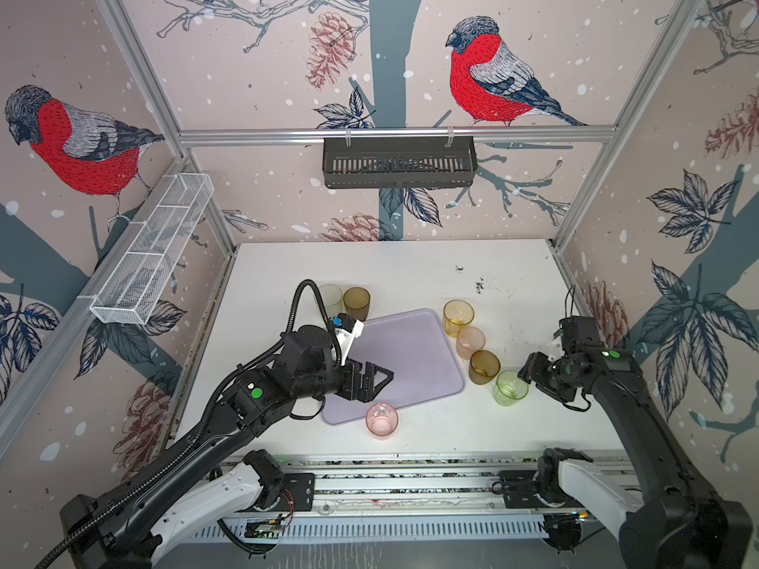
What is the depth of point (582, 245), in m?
1.207
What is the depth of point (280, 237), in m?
1.261
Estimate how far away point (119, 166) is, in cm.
77.0
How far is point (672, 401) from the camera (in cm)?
78.6
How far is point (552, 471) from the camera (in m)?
0.664
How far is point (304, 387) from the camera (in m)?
0.559
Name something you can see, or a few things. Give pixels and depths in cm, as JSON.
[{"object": "brown textured short glass", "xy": [484, 365], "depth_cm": 89.4}, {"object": "pink clear glass", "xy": [382, 420], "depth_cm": 83.8}, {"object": "green circuit board", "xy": [252, 528], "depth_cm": 71.5}, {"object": "white wire mesh shelf", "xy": [126, 294], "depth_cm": 70.7}]
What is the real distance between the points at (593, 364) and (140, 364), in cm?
95.2
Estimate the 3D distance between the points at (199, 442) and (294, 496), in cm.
38.7
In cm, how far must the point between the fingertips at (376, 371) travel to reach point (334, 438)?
26.3
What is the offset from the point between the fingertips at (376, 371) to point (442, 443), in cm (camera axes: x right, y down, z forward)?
15.3, 19.9, 11.0
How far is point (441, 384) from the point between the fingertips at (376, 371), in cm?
27.6
